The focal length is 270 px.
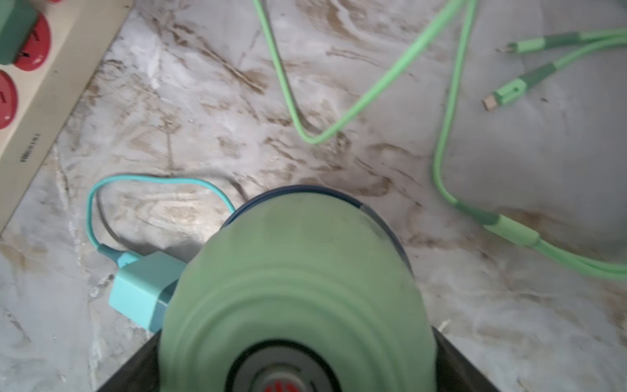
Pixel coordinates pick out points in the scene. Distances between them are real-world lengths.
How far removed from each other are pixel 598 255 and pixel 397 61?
150mm

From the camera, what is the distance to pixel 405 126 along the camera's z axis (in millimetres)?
166

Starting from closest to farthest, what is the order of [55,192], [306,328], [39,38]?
[306,328] < [39,38] < [55,192]

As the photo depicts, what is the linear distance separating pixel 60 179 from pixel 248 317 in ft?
0.744

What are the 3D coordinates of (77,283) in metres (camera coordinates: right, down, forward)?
(-0.184, 0.064, 0.204)

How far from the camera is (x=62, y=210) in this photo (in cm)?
20.0

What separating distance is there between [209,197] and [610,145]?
0.234 meters

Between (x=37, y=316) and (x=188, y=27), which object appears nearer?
(x=188, y=27)

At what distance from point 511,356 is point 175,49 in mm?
278

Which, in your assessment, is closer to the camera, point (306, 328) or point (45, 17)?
point (306, 328)

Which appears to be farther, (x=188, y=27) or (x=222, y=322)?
(x=188, y=27)

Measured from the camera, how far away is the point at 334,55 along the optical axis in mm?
167

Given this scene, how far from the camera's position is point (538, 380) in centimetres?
17.2

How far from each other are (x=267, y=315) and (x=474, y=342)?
165 mm

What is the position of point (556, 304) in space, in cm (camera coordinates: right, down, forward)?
(13.8, 5.7, 16.7)

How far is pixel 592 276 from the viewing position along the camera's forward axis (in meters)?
0.164

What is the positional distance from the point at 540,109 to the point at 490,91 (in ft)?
0.089

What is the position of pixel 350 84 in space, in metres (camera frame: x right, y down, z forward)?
(0.022, -0.064, 0.167)

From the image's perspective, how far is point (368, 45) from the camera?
0.164 meters

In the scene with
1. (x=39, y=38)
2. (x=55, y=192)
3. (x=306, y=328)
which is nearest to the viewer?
(x=306, y=328)

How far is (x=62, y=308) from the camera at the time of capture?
20.8 cm

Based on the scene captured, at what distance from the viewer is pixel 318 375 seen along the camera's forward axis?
0.063m

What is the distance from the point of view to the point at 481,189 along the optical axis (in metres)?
0.165
